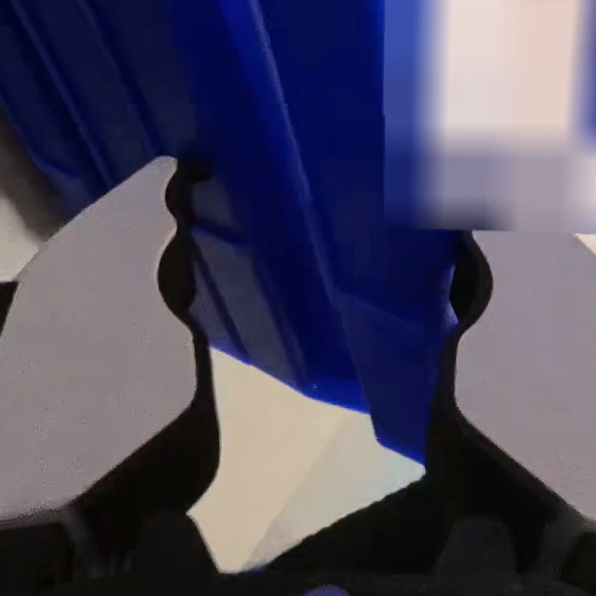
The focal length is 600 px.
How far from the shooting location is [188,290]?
11.0cm

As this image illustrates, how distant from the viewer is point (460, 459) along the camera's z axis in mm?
75

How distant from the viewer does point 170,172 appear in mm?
116

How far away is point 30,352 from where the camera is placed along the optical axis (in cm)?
8.3

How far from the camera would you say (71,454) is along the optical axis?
72mm

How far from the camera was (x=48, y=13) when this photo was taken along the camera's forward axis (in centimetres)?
13.7

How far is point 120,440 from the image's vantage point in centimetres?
7.3

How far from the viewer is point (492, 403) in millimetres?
76
